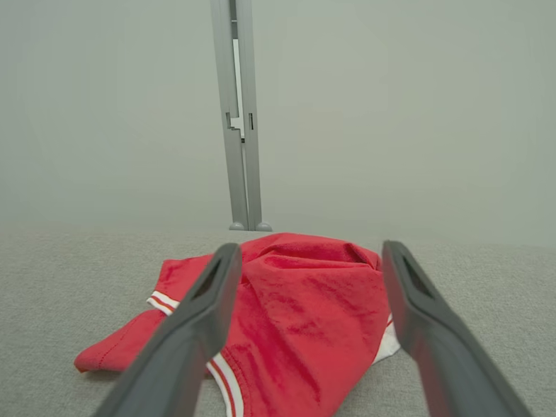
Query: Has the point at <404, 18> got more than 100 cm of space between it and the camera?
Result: no
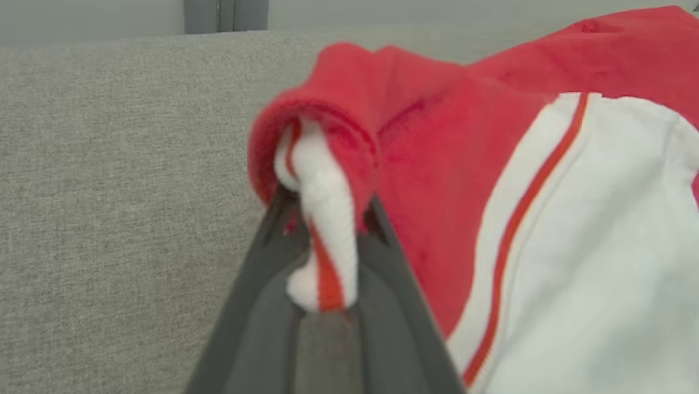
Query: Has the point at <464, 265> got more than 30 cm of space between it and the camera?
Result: no
